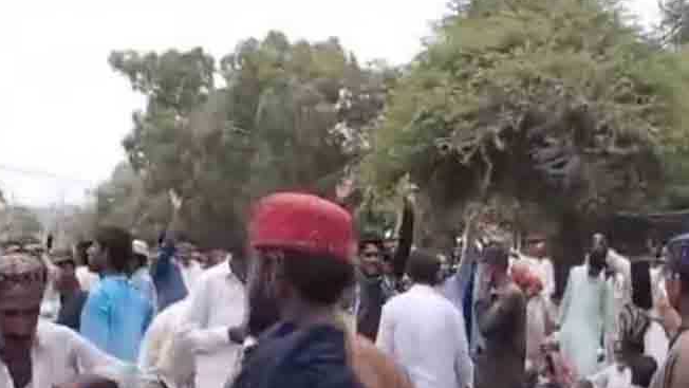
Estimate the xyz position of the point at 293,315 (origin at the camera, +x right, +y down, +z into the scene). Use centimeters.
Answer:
(-11, 27, 355)

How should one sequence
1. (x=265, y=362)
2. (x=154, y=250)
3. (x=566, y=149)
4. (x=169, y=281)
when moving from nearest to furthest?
1. (x=265, y=362)
2. (x=169, y=281)
3. (x=154, y=250)
4. (x=566, y=149)

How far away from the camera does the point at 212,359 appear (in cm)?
757

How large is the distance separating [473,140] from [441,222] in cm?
225

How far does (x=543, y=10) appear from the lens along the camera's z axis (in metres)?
34.0

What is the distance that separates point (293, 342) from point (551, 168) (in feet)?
92.6

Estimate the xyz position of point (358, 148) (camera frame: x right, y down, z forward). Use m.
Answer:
(0.50, -1.60, 55.95)

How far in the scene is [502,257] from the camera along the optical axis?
1117 cm

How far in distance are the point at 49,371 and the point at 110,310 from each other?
161 inches

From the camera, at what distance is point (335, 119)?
57520mm

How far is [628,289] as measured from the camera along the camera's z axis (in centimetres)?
1172

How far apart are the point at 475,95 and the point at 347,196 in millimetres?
24833

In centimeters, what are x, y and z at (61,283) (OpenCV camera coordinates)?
(-214, 68, 1201)

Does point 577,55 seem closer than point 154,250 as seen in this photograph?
No

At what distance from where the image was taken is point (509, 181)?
3248cm

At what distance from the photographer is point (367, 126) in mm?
55760

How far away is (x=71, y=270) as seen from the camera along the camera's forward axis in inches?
479

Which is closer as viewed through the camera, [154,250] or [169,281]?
[169,281]

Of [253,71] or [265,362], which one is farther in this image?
[253,71]

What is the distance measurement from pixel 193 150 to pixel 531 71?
32.0m

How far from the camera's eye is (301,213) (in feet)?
11.7

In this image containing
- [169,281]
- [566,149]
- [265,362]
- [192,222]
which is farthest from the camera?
[192,222]

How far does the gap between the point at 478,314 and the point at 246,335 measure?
674 centimetres
